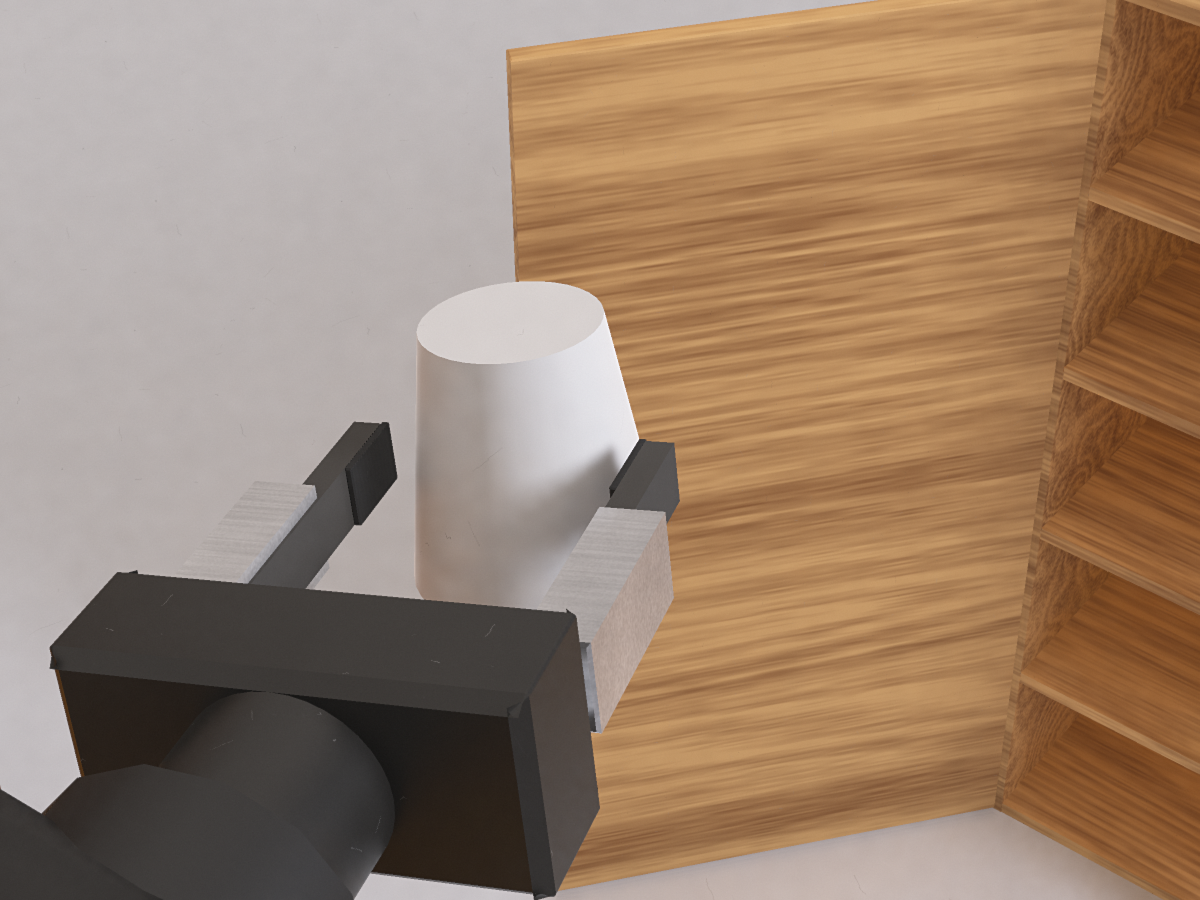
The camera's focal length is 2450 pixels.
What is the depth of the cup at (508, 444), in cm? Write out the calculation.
Real span ≈ 6.4 cm
Edges: (415, 444), (634, 446)
Span in the image = √((634 − 415)² + (446 − 444)²) = 219 px
Depth = focal length × real span ÷ span in the image = 2450 × 6.4 ÷ 219 = 71.6 cm
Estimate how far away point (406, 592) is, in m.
2.15
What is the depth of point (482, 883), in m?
0.58
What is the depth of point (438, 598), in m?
0.72
